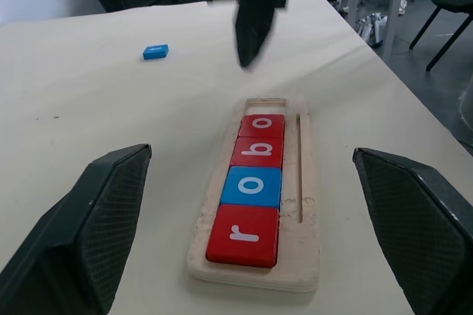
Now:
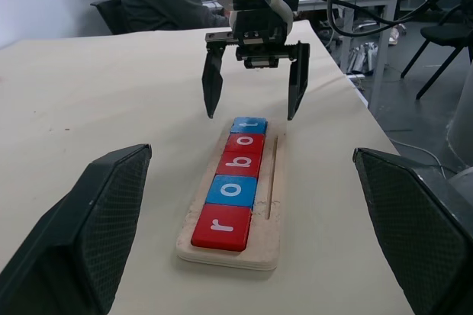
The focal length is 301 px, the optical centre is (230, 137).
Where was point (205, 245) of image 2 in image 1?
[224, 260]
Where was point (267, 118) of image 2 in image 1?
[284, 96]
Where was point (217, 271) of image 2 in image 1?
[241, 293]
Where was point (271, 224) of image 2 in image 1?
[306, 229]
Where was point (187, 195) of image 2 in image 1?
[197, 192]
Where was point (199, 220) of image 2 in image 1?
[214, 227]
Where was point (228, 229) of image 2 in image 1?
[252, 238]
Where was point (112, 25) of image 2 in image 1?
[106, 2]
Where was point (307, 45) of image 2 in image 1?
moved
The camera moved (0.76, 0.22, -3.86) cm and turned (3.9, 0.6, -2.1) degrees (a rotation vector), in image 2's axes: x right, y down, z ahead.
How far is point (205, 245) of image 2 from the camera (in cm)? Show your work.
Match in image 1: (224, 260)
Lens distortion: small
Corrected for the turn = (224, 260) rotated by (-3.9, -0.6, 2.1) degrees = (216, 284)
Disparity in y = 284 − 245 = 39 px
Pixels from centre = 284 − 137 = 147 px
Depth = (focal length × move down − pixels from centre × move ahead) / disparity = (301 × 0.22 − 147 × (-3.86)) / 39 = (66.22 − (-567.42)) / 39 = 633.64 / 39 = 16.2 cm
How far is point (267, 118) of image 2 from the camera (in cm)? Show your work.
Match in image 1: (284, 96)
Lens distortion: small
Corrected for the turn = (284, 96) rotated by (-3.9, -0.6, 2.1) degrees = (281, 119)
Disparity in x = 281 − 267 = 14 px
Pixels from centre = 281 − 230 = 51 px
Depth = (focal length × move right − pixels from centre × move ahead) / disparity = (301 × 0.76 − 51 × (-3.86)) / 14 = (228.76 − (-196.86)) / 14 = 425.62 / 14 = 30.4 cm
